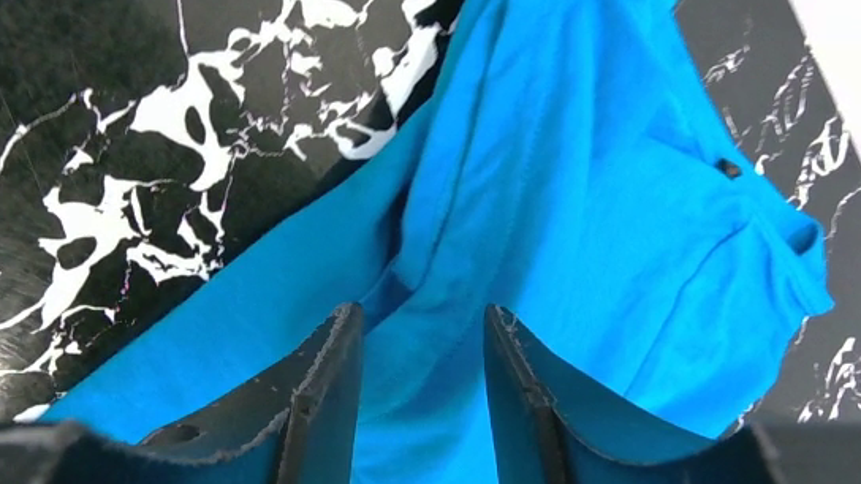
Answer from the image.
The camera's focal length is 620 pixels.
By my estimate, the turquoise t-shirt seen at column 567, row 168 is 181mm from the camera.
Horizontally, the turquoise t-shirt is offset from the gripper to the right.
